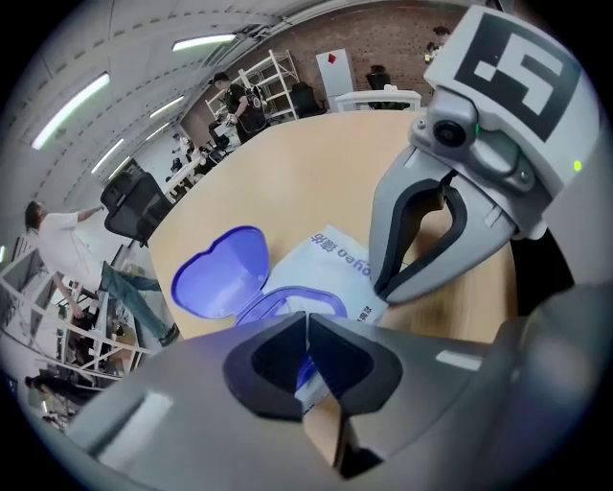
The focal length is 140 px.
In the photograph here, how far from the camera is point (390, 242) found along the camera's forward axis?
0.328ft

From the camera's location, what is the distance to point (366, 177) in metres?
0.25

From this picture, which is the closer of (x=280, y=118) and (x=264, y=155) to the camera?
(x=264, y=155)

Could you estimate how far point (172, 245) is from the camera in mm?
338

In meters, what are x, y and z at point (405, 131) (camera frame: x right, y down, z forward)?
(0.311, -0.349, 0.330)

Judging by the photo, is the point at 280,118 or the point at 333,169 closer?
the point at 333,169

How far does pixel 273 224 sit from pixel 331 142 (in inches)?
13.20

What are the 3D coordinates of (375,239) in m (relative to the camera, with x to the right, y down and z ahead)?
(0.055, -0.003, 0.107)

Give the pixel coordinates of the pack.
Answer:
(331, 263)

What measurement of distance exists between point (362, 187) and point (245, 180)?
1.090 ft

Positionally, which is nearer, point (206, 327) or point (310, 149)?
point (206, 327)

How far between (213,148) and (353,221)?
4.73 meters

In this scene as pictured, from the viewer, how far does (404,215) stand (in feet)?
0.32

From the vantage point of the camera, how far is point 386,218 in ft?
0.32

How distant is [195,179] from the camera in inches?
138.56

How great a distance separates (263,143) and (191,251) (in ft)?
1.94

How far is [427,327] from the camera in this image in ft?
0.34

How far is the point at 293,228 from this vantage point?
226 mm
